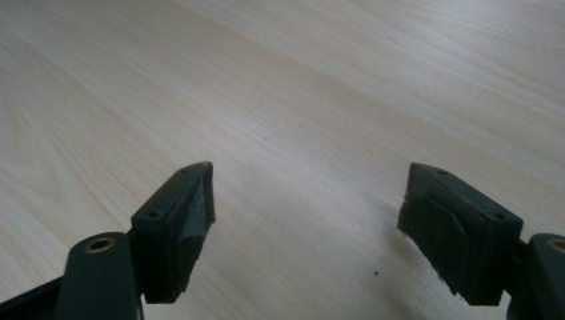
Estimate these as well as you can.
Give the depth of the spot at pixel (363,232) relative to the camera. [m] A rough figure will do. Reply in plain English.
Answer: It's 0.12 metres away.
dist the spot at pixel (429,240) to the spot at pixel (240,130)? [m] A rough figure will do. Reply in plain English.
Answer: roughly 0.10 metres
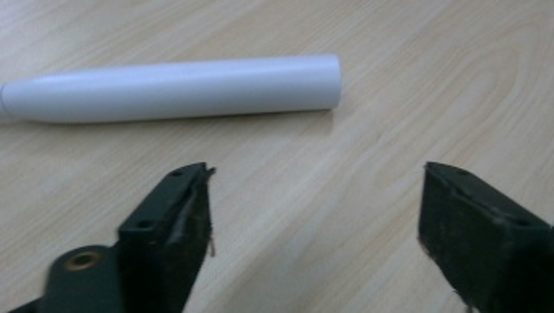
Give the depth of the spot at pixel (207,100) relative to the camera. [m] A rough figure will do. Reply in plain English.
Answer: It's 0.16 metres away.
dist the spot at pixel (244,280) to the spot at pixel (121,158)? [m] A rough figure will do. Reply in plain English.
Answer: roughly 0.08 metres
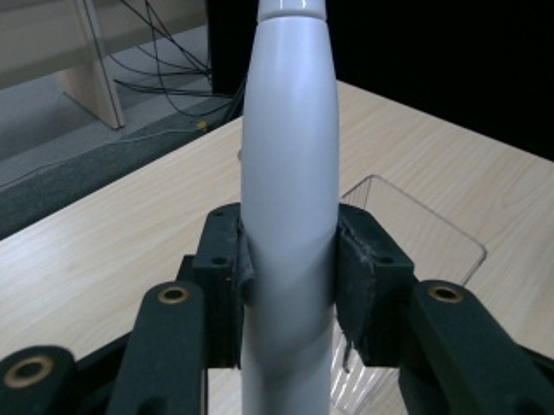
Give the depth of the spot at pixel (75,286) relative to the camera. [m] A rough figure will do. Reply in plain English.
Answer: It's 0.33 metres away.
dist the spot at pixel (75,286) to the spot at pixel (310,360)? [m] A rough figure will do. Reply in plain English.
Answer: roughly 0.31 metres
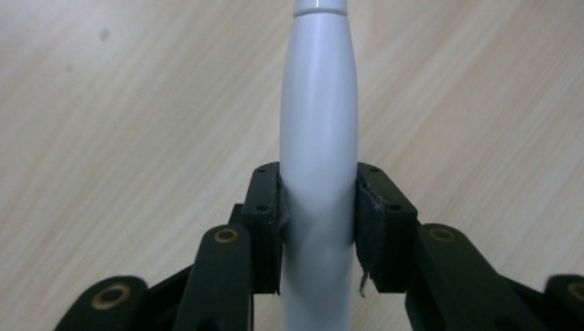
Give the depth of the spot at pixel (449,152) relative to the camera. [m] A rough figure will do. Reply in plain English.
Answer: It's 0.17 metres away.
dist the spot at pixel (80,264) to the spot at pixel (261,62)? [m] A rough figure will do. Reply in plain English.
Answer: roughly 0.16 metres
